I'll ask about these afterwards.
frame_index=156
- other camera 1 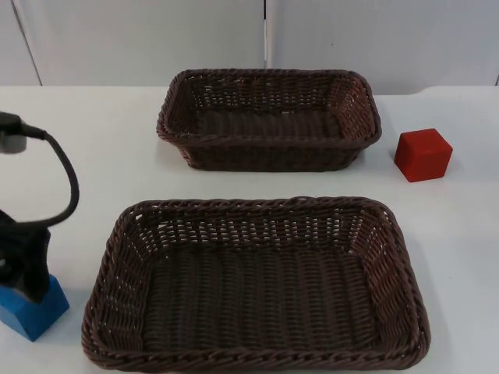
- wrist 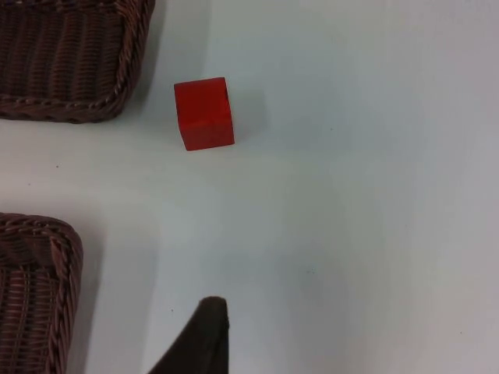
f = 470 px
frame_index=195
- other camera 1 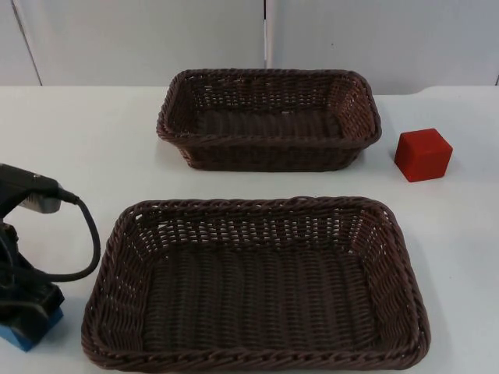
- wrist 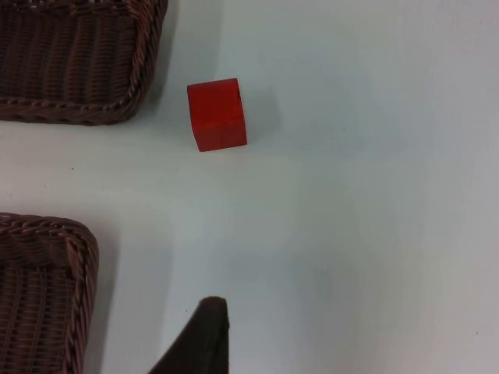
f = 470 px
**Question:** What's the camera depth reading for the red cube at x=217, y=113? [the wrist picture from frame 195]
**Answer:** 17.3 inches

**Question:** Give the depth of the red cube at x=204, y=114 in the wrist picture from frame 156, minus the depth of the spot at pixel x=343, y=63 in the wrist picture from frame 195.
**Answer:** -2.9 inches

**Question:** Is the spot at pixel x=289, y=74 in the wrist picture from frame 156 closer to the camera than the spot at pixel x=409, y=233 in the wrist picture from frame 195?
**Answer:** Nope

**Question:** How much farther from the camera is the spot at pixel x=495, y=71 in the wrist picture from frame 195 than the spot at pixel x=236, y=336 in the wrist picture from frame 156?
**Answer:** 3.3 inches

